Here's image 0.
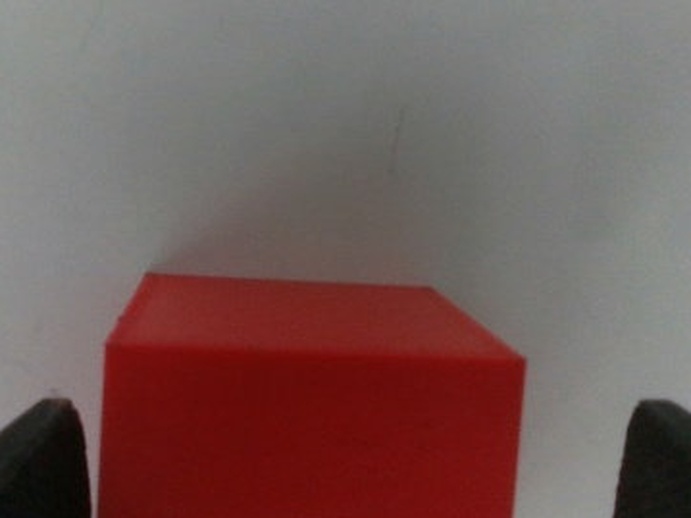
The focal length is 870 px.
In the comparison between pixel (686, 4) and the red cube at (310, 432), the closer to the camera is the red cube at (310, 432).
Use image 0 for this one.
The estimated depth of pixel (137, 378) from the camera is 9.6 centimetres.
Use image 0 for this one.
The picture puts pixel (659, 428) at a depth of 11.0 centimetres.
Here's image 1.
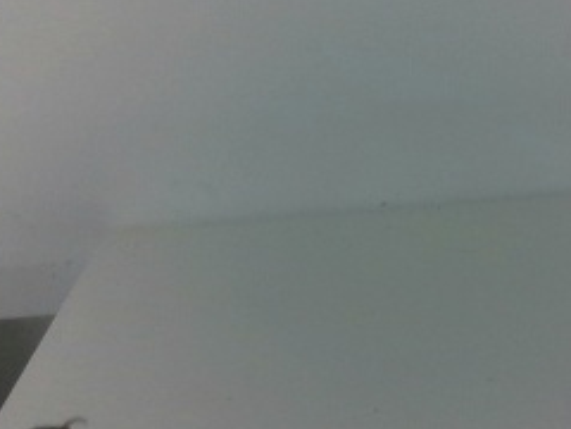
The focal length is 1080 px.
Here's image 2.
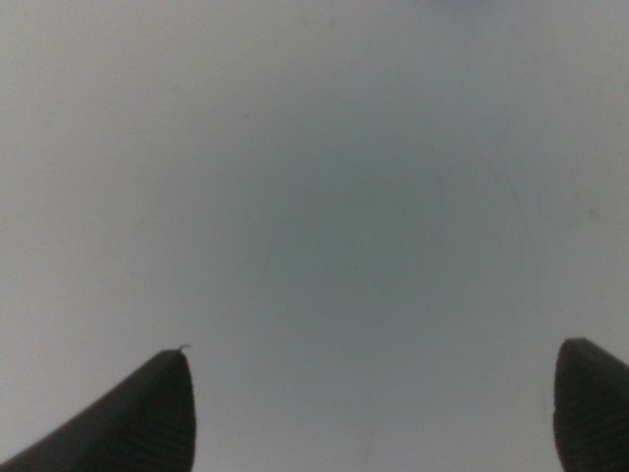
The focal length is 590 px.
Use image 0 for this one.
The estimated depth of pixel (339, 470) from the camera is 10.0 centimetres.
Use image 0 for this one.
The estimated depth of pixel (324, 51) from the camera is 14.5 centimetres.
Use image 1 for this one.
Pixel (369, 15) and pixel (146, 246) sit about 18.8 centimetres from each other.
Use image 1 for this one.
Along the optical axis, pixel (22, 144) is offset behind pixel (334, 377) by 17.0 centimetres.
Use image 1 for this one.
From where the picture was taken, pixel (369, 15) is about 59.2 centimetres away.
